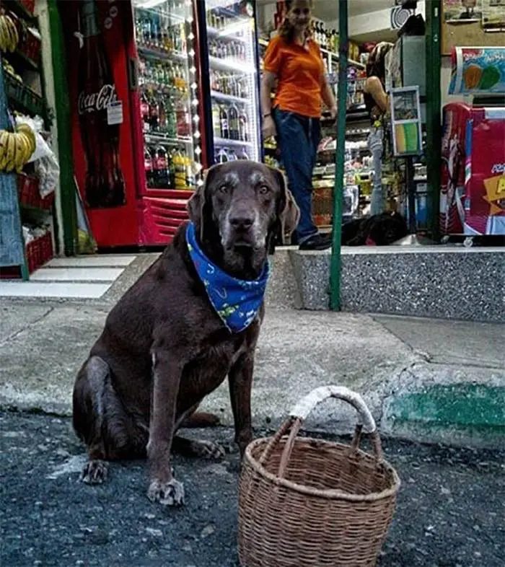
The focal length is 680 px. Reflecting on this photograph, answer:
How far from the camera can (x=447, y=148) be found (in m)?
4.56

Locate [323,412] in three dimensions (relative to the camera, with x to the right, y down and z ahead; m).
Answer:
(0.27, 0.48, 2.54)

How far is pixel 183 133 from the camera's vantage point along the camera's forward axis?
628 cm

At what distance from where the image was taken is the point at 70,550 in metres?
1.58

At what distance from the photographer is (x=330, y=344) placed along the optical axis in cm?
315

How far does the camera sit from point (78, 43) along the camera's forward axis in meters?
5.69

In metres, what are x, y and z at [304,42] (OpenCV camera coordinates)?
(0.36, -1.67, 4.70)

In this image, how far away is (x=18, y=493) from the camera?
1.90 metres

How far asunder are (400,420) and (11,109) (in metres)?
3.54

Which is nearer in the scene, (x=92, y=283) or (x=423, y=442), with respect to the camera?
(x=423, y=442)

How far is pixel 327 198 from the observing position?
351 inches

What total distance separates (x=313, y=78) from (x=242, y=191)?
303cm

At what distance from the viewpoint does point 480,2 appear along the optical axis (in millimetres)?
4891

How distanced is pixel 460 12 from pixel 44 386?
12.7 feet

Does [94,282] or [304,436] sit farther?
[94,282]

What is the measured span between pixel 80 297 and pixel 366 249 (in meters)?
1.86

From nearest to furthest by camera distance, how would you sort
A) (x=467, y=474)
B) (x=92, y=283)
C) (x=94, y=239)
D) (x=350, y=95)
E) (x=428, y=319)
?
(x=467, y=474) < (x=428, y=319) < (x=92, y=283) < (x=94, y=239) < (x=350, y=95)

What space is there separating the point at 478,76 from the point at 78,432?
351 cm

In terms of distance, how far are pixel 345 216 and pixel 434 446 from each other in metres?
6.26

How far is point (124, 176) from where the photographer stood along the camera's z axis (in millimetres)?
5617

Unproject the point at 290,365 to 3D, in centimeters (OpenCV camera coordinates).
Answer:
(16, 35, 291)

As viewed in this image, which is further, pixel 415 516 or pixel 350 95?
pixel 350 95

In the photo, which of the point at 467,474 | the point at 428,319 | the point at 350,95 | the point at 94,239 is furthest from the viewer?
the point at 350,95
